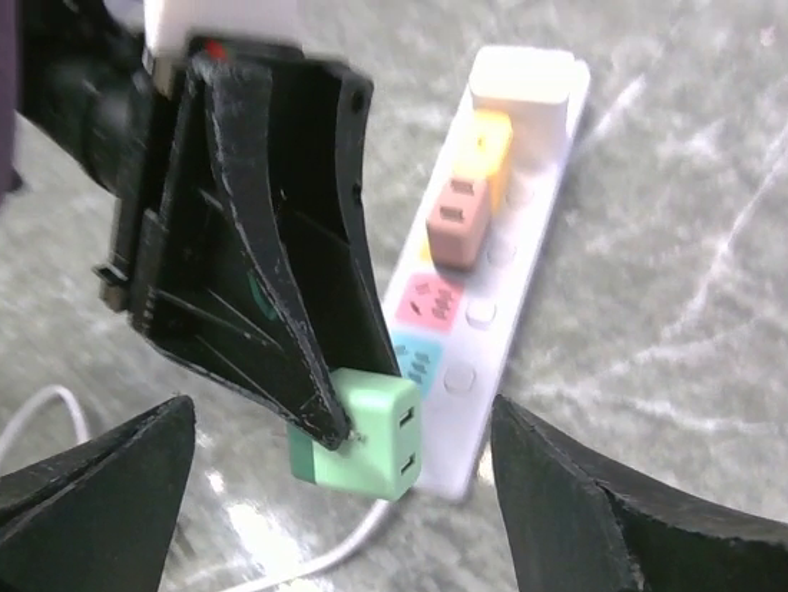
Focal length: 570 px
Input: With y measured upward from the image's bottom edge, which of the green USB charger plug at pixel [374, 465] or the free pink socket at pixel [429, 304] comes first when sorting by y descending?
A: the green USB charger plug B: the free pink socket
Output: B
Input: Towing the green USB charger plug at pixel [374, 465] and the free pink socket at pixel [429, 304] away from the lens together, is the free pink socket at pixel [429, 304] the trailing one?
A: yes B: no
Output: B
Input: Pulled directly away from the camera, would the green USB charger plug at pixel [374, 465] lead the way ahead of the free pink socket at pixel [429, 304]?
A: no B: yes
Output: A
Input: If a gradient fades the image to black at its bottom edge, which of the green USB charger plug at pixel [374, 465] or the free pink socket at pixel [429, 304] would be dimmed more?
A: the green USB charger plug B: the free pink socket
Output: A
